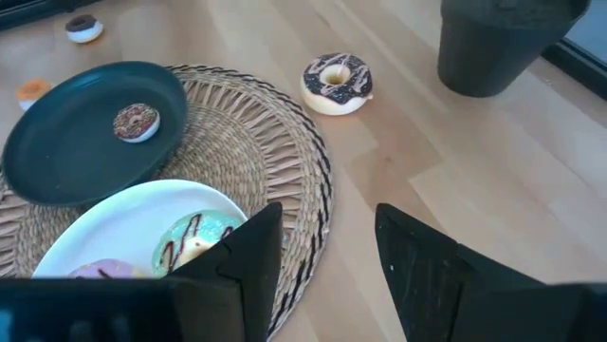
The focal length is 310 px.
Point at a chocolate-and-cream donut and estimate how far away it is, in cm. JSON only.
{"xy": [336, 79], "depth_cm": 34.6}
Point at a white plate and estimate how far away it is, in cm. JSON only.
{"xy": [117, 232], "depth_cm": 28.4}
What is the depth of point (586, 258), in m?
0.25
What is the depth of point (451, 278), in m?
0.06
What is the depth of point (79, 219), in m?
0.27
